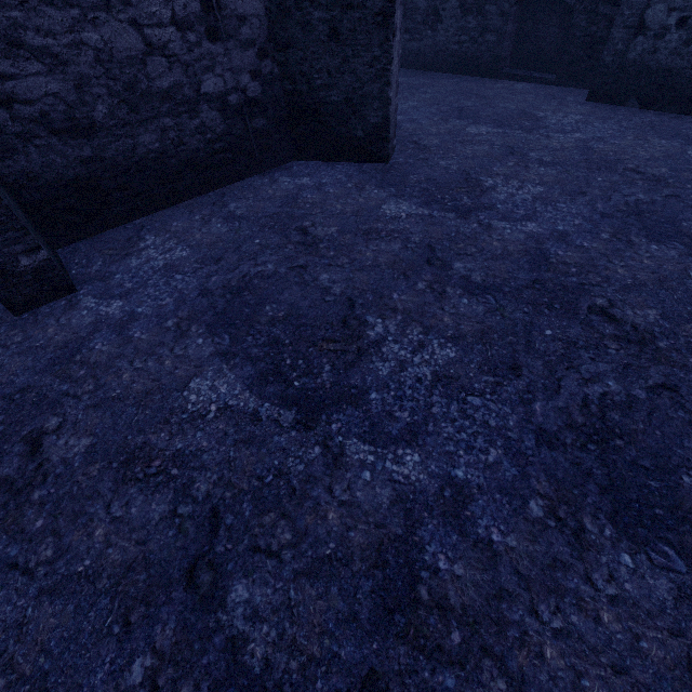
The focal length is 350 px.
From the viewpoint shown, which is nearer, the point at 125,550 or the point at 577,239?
the point at 125,550

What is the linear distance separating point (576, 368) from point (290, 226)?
3.52m

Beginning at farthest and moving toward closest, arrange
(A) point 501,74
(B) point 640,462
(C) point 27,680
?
(A) point 501,74
(B) point 640,462
(C) point 27,680

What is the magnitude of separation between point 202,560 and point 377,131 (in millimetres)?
5761

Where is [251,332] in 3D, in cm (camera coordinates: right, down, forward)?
(-87, -12, 319)

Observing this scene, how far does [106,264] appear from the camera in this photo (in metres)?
4.15

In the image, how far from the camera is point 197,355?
3045 millimetres

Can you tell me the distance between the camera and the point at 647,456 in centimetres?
219

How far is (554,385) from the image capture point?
2.59m

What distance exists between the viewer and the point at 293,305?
11.2 feet

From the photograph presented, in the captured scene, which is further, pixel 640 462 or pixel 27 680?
pixel 640 462

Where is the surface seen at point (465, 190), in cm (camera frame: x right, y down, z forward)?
(166, -215, 479)

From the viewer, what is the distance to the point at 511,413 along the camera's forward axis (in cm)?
246

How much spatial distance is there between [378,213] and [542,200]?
2.11 meters

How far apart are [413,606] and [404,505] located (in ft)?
1.60

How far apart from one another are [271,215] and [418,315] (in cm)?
269

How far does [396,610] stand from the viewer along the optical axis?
176 centimetres

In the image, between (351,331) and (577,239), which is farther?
(577,239)

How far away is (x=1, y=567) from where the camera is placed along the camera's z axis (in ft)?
6.61

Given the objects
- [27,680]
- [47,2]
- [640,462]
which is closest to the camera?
[27,680]

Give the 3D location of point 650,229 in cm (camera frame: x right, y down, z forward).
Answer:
(340, -130, 386)

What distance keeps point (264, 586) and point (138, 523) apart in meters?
0.89

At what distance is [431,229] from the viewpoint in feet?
13.7
